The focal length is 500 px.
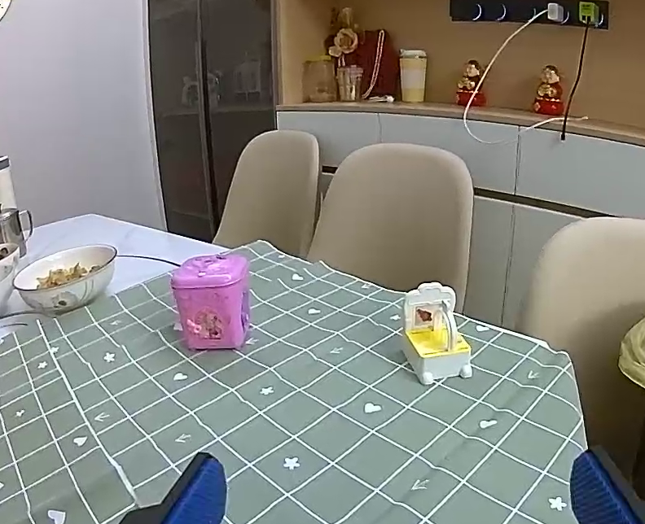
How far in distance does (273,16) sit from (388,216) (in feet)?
2.83

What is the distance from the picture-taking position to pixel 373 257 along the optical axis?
47.98 inches

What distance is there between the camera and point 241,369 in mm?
523

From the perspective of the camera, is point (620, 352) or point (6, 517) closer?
point (6, 517)

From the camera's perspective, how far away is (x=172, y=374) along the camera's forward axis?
523 mm

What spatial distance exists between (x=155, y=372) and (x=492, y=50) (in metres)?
1.32

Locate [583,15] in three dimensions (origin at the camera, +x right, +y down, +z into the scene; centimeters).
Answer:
(65.6, -68.9, 108.9)

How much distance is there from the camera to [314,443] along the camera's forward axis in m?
0.41

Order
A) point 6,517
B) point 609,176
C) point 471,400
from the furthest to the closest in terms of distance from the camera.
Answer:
point 609,176, point 471,400, point 6,517

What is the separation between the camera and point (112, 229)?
43.41 inches

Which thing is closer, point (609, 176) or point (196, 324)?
point (196, 324)

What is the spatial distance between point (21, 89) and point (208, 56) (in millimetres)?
805

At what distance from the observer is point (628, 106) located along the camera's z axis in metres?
1.14

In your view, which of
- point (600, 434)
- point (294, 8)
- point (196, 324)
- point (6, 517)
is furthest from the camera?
point (294, 8)

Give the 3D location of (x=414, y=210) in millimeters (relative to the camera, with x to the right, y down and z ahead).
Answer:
(212, -122, 1148)

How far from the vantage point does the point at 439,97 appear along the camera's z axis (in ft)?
5.02

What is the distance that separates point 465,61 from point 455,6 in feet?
0.61

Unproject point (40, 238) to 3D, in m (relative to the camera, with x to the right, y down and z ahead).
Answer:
(-0.714, -0.080, 1.122)

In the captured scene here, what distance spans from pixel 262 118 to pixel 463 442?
1.52m

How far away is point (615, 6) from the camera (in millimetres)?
1076

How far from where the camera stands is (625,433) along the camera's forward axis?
59.6cm

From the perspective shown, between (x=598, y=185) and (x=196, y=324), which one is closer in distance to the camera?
(x=196, y=324)

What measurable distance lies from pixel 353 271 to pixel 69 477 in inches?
37.27
